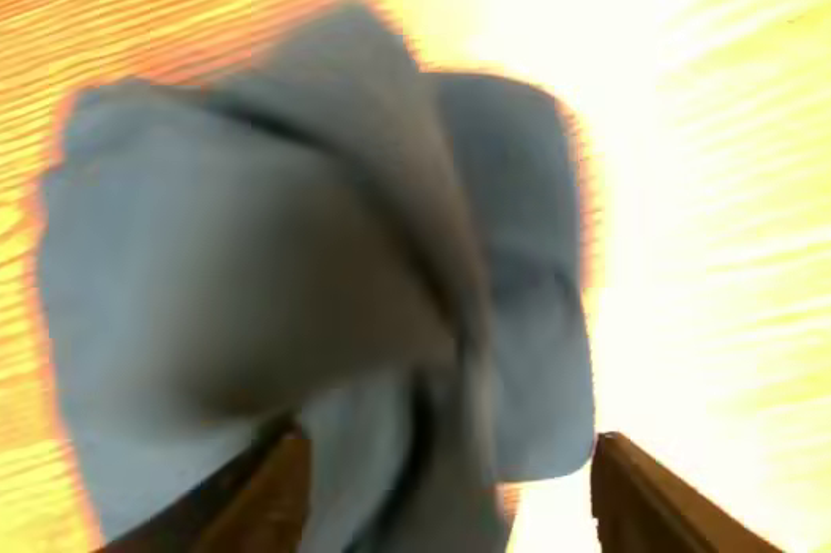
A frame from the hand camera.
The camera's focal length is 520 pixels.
| fingertip distance (the cloth @ column 307, row 266) (m) | 0.171 |
